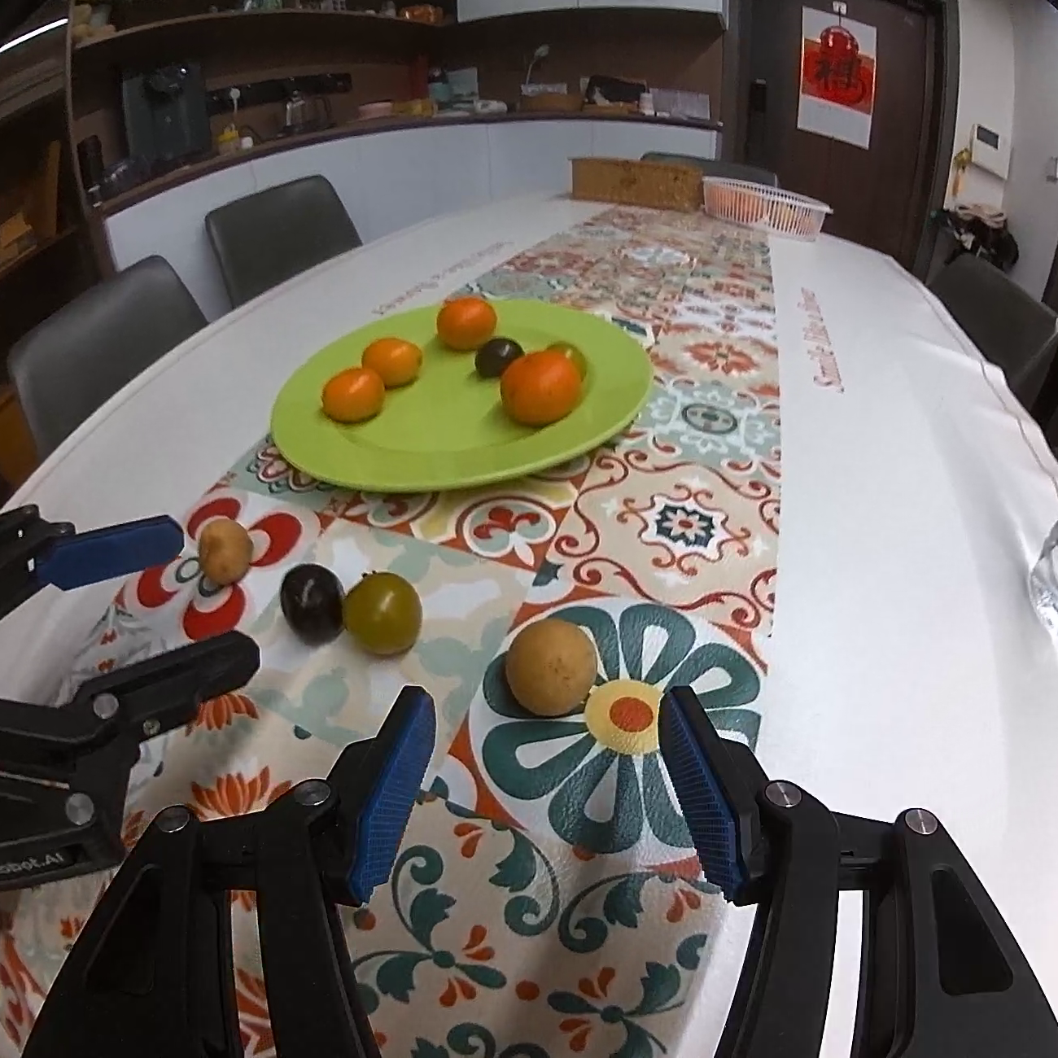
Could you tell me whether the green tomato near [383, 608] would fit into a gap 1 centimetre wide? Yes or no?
no
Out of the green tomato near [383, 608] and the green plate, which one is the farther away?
green plate
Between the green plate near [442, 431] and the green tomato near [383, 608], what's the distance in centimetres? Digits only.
12.5
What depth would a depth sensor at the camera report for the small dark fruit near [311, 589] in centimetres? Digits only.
16.1
